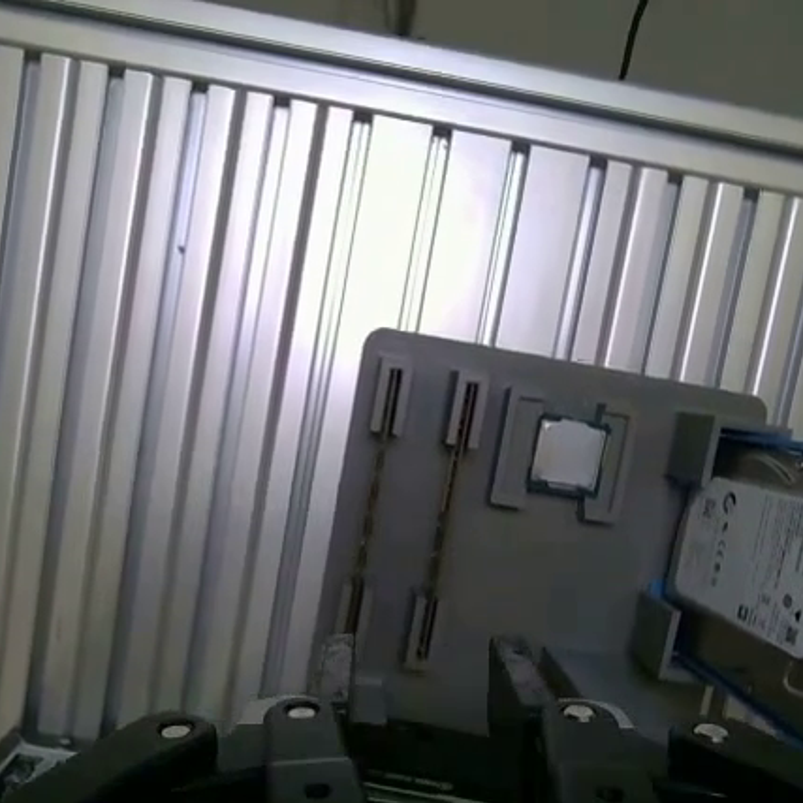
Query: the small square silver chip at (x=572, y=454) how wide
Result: 3.3 cm or so.
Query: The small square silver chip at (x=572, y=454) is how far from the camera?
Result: 35.7 cm or so.
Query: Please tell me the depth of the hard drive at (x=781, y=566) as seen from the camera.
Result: The camera is 28.8 cm from the hard drive at (x=781, y=566).
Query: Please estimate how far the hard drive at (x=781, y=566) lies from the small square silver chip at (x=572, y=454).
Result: Somewhere around 10.4 cm.
